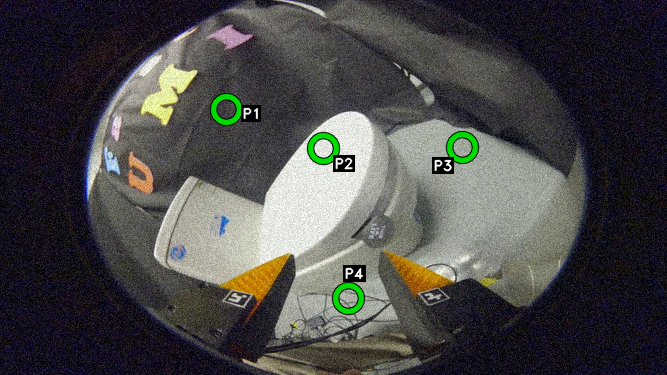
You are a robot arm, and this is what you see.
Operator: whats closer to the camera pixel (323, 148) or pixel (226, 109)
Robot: pixel (323, 148)
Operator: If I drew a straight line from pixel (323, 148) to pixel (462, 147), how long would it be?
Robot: approx. 61.5 cm
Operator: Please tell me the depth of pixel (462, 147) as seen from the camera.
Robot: approx. 55.9 cm
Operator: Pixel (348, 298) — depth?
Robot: approx. 59.1 cm
